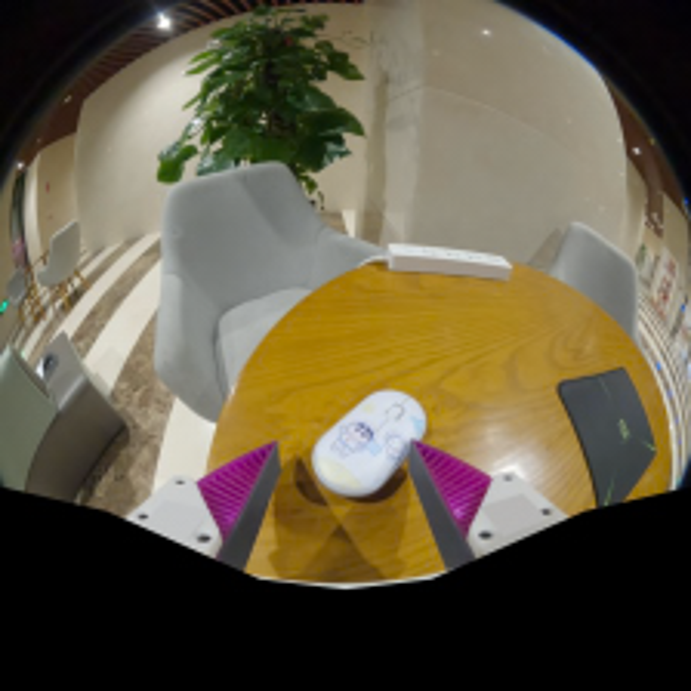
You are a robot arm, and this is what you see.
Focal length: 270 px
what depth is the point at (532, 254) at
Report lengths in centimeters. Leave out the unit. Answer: 91.1
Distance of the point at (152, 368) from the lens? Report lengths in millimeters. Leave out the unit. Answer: 1217
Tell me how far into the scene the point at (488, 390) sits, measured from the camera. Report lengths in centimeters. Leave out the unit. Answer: 24.9
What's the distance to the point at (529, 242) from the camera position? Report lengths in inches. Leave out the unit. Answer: 34.2
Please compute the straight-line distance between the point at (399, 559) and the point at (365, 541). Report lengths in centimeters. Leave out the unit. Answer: 2.9
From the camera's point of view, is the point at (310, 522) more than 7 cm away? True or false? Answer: true
